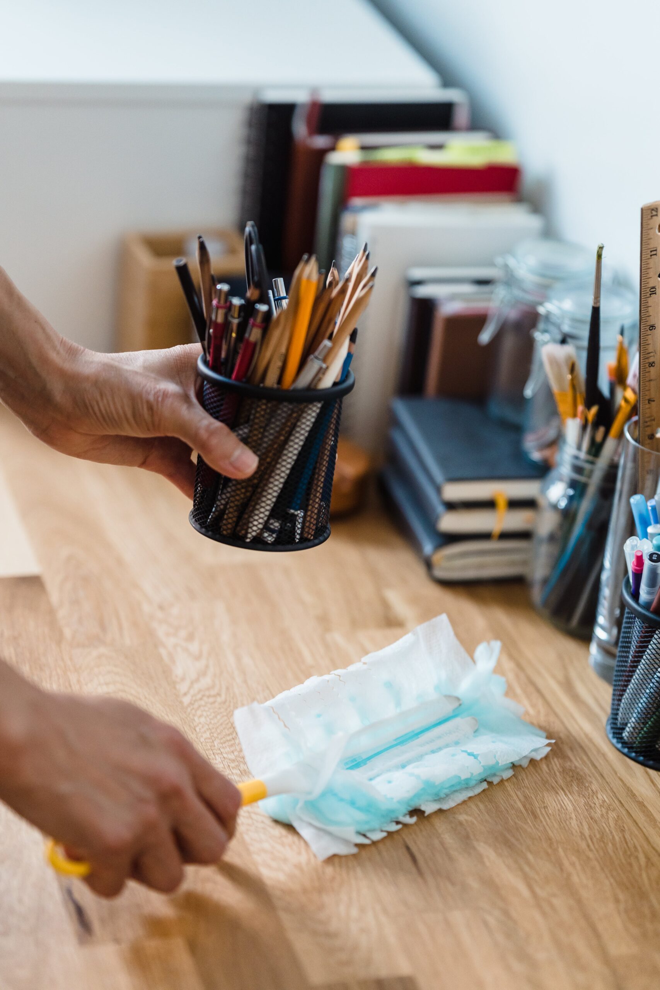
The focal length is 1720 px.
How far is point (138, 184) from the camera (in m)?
1.496
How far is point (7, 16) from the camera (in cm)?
155.3
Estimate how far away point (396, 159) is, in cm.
144.4
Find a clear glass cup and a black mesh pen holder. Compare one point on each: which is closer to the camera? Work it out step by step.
Clear glass cup: pixel (570, 541), depth ≈ 121.0 cm
Black mesh pen holder: pixel (279, 468), depth ≈ 94.5 cm
Compare the depths: 94.5 < 121.0
Closer: black mesh pen holder
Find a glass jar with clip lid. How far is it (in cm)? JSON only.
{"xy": [522, 315], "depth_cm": 136.0}
